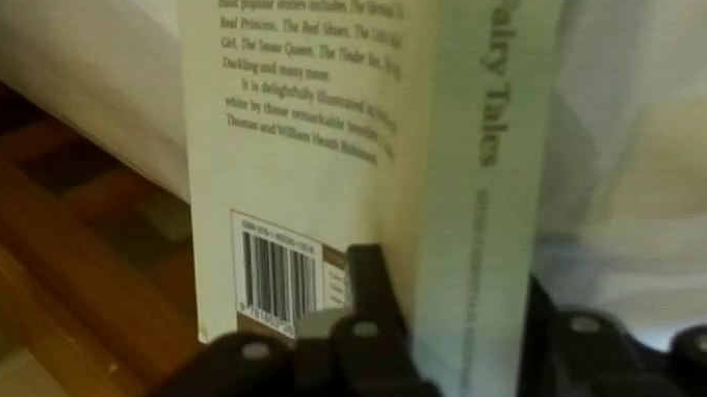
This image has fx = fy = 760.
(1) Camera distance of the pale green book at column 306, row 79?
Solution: About 16.9 cm
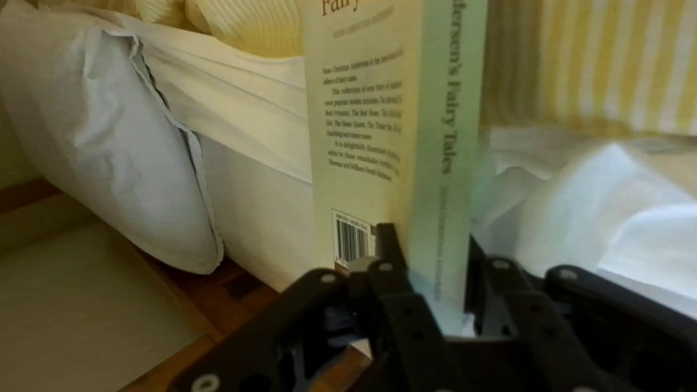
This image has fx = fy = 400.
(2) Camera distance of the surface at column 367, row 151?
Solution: About 16.8 cm
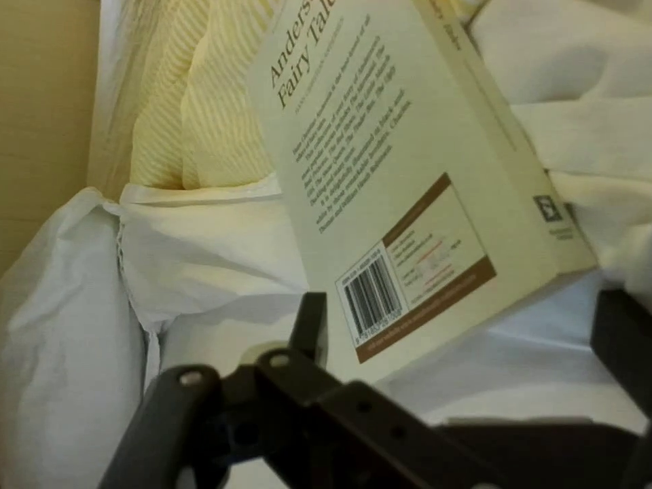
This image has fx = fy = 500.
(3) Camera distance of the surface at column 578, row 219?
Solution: About 14.2 cm
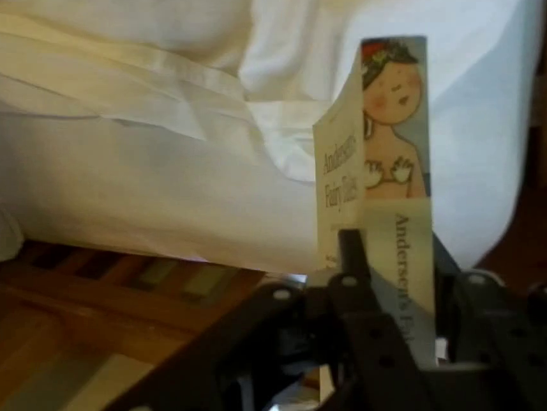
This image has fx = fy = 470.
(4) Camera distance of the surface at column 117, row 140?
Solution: About 55.5 cm
